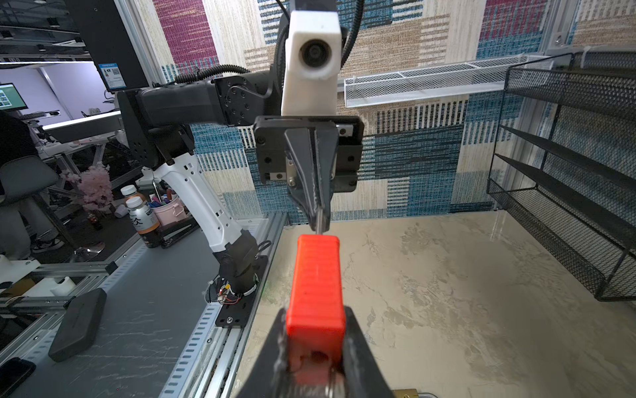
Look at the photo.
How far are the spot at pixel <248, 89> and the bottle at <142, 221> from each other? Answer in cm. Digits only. 67.4
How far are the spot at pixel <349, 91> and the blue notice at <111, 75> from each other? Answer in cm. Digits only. 73.8
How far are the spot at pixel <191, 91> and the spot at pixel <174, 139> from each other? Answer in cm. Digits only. 14.0
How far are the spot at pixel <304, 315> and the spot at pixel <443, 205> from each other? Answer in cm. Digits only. 81.7
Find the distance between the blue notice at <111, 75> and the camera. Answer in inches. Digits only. 27.5
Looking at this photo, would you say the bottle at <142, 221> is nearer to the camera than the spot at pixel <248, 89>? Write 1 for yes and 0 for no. 0
